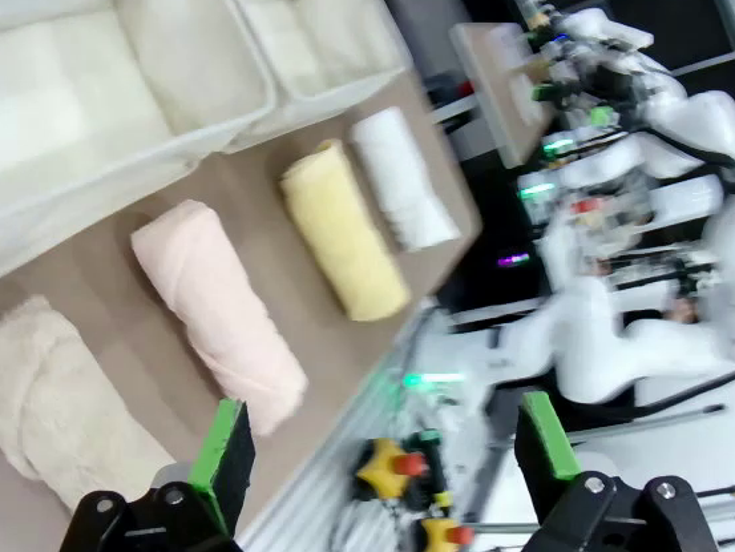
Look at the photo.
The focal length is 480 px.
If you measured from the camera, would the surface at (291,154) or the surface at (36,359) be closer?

the surface at (36,359)

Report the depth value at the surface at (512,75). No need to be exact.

198 centimetres

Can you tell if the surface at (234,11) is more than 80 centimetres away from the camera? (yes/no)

no

